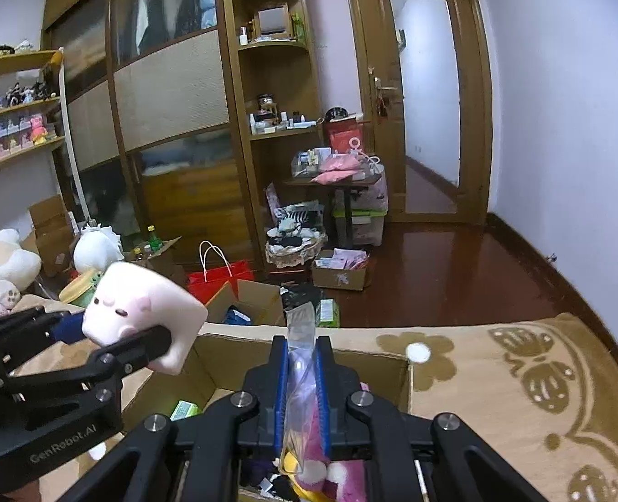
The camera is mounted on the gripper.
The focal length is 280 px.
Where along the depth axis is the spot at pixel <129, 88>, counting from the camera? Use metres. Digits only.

1.05

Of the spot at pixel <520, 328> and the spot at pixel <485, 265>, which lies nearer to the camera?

spot at pixel <520, 328>

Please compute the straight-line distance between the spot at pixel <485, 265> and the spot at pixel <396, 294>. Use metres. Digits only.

0.64

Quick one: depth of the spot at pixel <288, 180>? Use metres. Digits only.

1.21

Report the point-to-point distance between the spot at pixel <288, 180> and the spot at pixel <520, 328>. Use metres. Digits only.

1.06

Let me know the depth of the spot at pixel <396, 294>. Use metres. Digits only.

1.24

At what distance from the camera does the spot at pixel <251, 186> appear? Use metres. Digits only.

1.25

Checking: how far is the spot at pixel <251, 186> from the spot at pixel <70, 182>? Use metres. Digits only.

1.32

